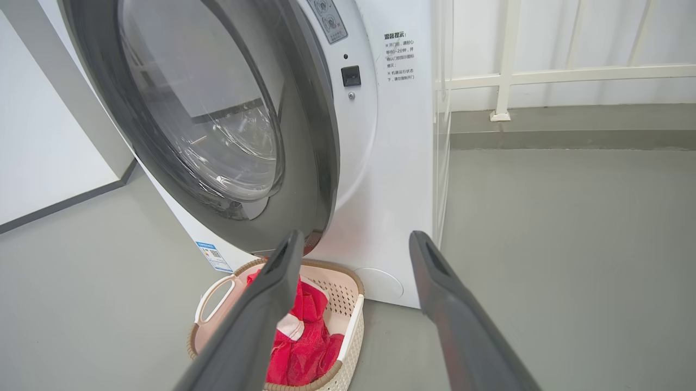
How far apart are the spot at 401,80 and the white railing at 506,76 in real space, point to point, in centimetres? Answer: approx 90.8 centimetres
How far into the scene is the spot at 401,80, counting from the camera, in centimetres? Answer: About 29.4 centimetres.
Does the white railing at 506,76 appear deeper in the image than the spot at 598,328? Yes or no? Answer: yes
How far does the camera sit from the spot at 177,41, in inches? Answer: 14.3 inches or so.
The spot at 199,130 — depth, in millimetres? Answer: Maybe 465 millimetres.
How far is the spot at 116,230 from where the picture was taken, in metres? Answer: The camera is 1.052 metres from the spot at 116,230.
